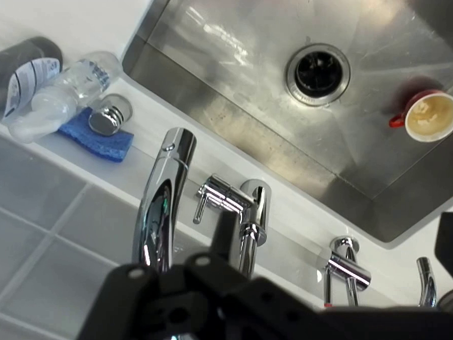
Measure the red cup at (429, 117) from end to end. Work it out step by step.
Real size ≈ 9.7 cm
Edge pixels: (410, 100), (448, 135)
Size in pixels = √((448 − 410)² + (135 − 100)²) = 52 px
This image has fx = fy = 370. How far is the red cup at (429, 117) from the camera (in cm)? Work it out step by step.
Distance = focal length × real size ÷ size in pixels = 370 × 9.7 ÷ 52 = 69.0 cm
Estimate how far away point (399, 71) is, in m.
0.669
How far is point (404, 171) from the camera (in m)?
0.786
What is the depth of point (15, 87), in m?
0.418
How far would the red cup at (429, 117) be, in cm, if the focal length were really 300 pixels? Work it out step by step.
Distance = focal length × real size ÷ size in pixels = 300 × 9.7 ÷ 52 = 56.0 cm
